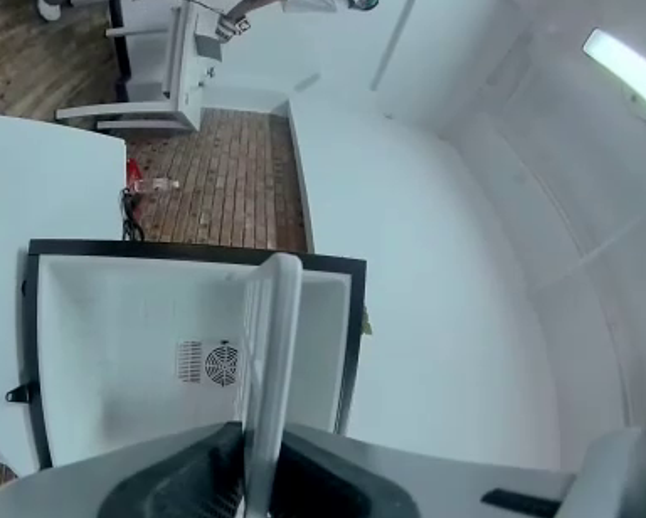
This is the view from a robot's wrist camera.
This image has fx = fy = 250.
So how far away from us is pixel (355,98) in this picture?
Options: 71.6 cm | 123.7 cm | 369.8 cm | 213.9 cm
213.9 cm
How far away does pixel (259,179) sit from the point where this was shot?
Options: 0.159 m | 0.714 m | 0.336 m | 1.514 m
1.514 m
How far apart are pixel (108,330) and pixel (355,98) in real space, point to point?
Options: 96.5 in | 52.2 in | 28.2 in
96.5 in
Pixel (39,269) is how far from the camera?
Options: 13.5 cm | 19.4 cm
19.4 cm
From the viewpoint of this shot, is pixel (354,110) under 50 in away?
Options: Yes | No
No
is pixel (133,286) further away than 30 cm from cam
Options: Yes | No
Yes
